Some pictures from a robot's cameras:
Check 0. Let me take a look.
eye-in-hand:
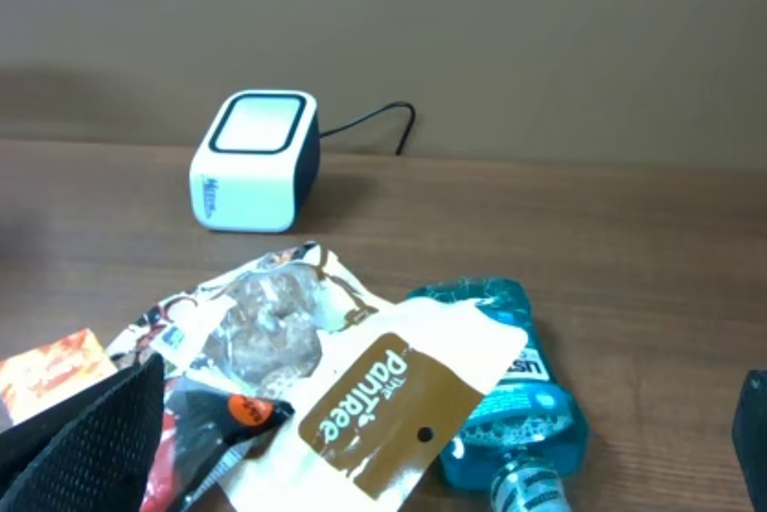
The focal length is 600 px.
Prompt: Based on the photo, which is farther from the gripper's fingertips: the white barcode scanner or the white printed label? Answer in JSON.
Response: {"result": "white barcode scanner"}

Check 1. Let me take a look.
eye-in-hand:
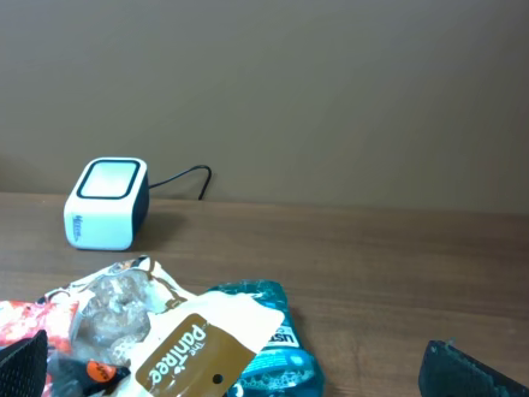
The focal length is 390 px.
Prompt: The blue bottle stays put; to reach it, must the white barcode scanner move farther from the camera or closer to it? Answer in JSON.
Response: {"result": "closer"}

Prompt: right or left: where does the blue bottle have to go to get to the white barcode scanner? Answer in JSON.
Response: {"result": "left"}

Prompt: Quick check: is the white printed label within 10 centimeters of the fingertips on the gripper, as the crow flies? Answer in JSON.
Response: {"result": false}

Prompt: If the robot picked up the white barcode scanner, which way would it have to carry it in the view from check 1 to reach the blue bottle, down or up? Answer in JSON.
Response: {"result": "down"}

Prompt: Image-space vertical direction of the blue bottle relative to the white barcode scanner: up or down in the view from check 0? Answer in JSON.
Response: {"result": "down"}

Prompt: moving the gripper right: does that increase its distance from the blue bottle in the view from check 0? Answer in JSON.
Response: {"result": false}

